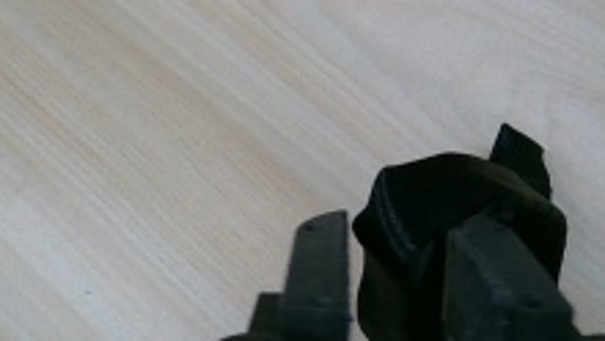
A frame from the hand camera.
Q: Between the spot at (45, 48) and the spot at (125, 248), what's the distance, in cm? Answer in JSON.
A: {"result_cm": 8.3}
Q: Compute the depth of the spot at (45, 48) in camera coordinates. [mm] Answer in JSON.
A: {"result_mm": 229}
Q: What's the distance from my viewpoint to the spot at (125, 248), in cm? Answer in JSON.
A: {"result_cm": 20.2}
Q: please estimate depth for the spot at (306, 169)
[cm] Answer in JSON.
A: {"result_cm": 19.7}
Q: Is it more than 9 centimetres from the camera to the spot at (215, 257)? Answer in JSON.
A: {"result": true}
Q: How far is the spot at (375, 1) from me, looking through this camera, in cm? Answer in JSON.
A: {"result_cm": 20.8}
